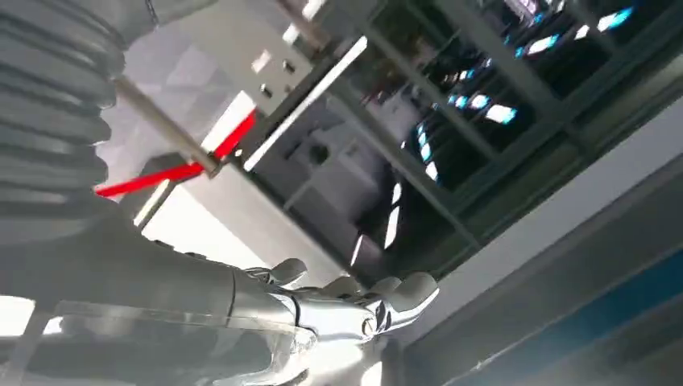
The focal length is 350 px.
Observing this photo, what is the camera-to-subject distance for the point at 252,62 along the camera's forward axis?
0.998m

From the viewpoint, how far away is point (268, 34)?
995 mm
